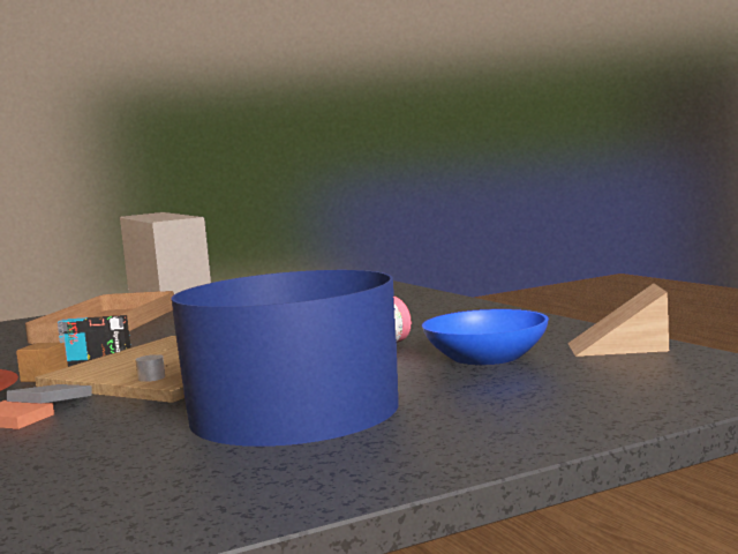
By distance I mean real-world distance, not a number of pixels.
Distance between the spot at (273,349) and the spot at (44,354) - 420 millimetres
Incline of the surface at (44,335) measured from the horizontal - 90 degrees
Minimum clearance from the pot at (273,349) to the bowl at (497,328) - 86 millimetres
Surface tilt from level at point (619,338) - 90 degrees
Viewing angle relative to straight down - 82 degrees
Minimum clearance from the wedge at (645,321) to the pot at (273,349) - 218 millimetres
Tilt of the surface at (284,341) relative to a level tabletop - 89 degrees
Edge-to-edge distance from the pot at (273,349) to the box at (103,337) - 282 millimetres
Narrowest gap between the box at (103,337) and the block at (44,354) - 63 millimetres
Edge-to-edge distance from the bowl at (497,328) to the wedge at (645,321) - 39 millimetres
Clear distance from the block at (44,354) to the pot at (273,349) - 257 millimetres
